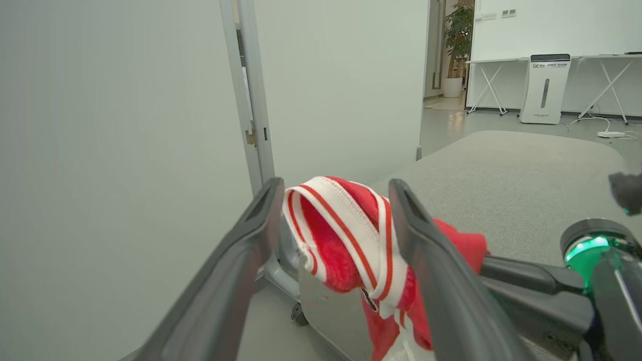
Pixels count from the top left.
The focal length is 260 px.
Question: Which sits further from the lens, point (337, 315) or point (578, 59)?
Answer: point (578, 59)

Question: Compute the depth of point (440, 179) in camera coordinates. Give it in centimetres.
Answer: around 62.0 cm

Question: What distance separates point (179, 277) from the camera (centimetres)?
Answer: around 61.8 cm

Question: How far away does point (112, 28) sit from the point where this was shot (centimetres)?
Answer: around 43.3 cm

